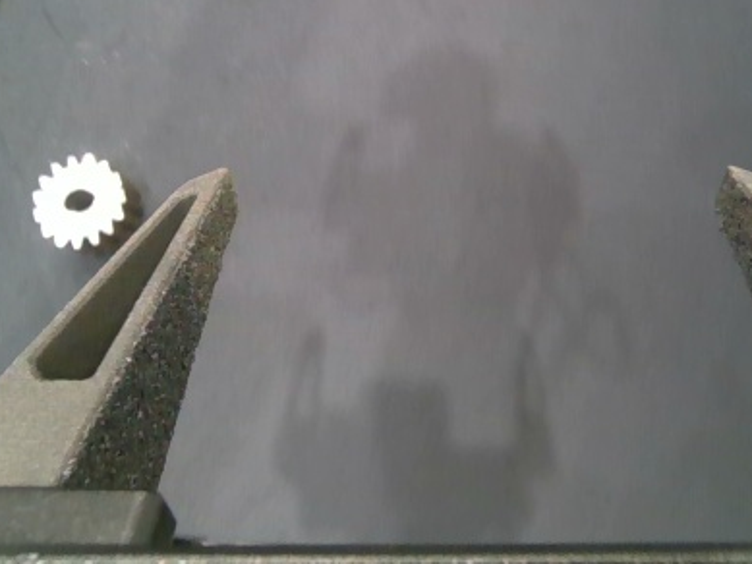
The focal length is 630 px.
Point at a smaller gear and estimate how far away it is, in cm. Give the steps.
Position in the image: (86, 213)
Opposite edges: (52, 238), (116, 174)
Size in the image = √((116 − 52)² + (238 − 174)²) = 91 px
Physical size ≈ 4.1 cm
Distance from the camera = focal length × physical size ÷ size in the image = 630 × 4.1 ÷ 91 = 28.4 cm
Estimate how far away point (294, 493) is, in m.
0.29
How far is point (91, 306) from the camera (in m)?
0.09
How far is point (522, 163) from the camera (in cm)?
33.4
